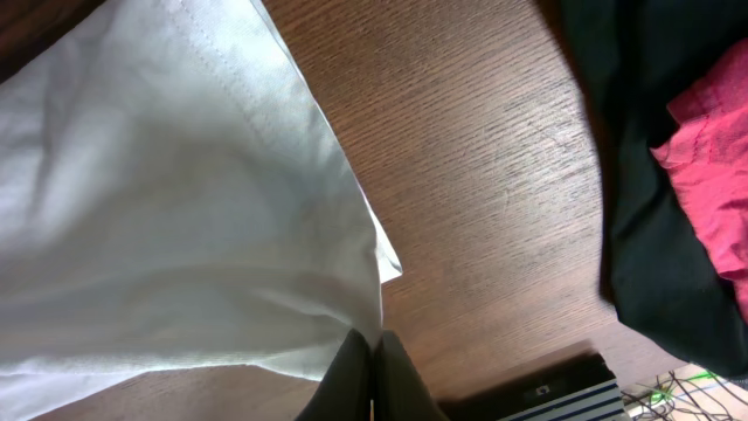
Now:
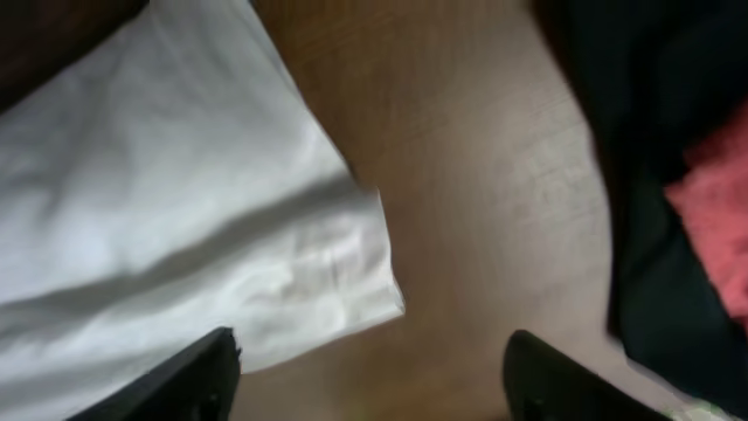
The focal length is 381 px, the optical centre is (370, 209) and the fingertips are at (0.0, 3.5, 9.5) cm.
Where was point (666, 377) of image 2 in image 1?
[656, 341]
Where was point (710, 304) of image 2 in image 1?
[698, 263]
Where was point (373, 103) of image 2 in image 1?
[365, 63]
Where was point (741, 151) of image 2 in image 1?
[723, 100]
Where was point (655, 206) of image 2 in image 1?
[643, 166]
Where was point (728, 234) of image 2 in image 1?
[715, 188]
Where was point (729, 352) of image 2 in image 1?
[719, 311]
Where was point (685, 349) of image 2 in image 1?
[675, 309]
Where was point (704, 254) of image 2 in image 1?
[691, 210]
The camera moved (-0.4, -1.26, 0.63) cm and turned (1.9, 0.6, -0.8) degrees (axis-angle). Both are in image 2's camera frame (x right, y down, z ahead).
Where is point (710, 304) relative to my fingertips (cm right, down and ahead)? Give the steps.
Same point in image 1: (698, 263)
Lens distortion: small
Without the rotation = (698, 263) rotated by (-1.9, -0.6, 0.8) degrees = (692, 280)
Shift in y = 280 − 304 = -24 px
Pixels from centre = 280 − 209 = 71 px
Depth = (focal length × move down − pixels from centre × move ahead) ÷ shift = (381 × (-1.26) − 71 × 0.63) ÷ (-24) = (-480.06 − 44.73) ÷ (-24) = -524.79 ÷ (-24) = 21.9 cm
Right of the camera ≈ 19.8 cm
Down from the camera ≈ 5.5 cm
Offset = (right, down, depth) − fingertips = (19.8, 5.5, 21.9) − (0.0, 3.5, 9.5) = (19.8, 2.0, 12.4) cm
Would closing now pinch that exact spot? no
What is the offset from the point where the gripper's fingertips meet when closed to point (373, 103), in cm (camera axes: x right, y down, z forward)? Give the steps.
Same point in image 1: (365, 63)
Lens distortion: small
Without the rotation = (365, 63) rotated by (-1.9, -0.6, 0.8) degrees = (363, 77)
Shift in y = 77 − 103 = -26 px
Pixels from centre = 77 − 209 = -132 px
Depth = (focal length × move down − pixels from centre × move ahead) ÷ shift = (381 × (-1.26) − (-132) × 0.63) ÷ (-26) = (-480.06 − (-83.16)) ÷ (-26) = -396.9 ÷ (-26) = 15.3 cm
Right of the camera = (x − centre x) × depth ÷ focal length = (373 − 370) × 15.3 ÷ 381 = 0.1 cm
Down from the camera = (y − centre y) × depth ÷ focal length = (103 − 209) × 15.3 ÷ 381 = -4.3 cm
Offset = (right, down, depth) − fingertips = (0.1, -4.3, 15.3) − (0.0, 3.5, 9.5) = (0.1, -7.8, 5.8) cm
Would closing now pinch that exact spot? no
